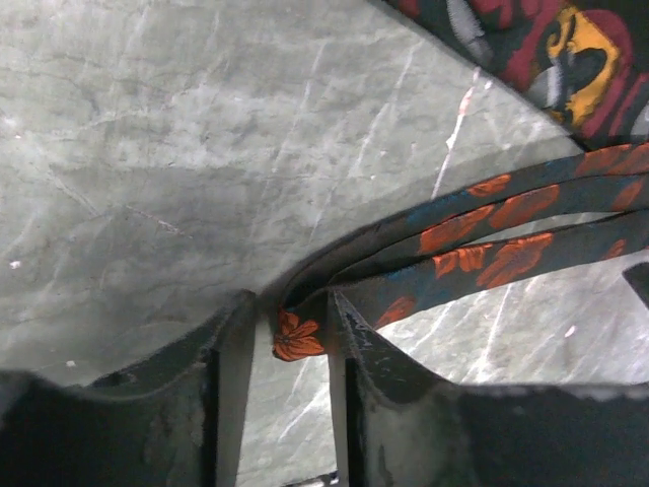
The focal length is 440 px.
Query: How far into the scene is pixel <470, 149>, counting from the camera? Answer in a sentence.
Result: That's 7.0 inches.
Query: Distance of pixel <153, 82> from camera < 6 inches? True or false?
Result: true
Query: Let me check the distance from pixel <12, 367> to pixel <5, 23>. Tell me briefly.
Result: roughly 3.5 inches
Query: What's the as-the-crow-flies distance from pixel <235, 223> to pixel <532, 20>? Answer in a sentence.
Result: My estimate is 5.0 inches.
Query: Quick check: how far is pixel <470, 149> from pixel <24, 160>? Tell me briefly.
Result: Around 6.0 inches.
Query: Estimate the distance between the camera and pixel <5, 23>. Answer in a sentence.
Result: The camera is 3.5 inches from pixel <5, 23>.
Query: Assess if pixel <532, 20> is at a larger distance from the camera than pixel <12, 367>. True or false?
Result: true
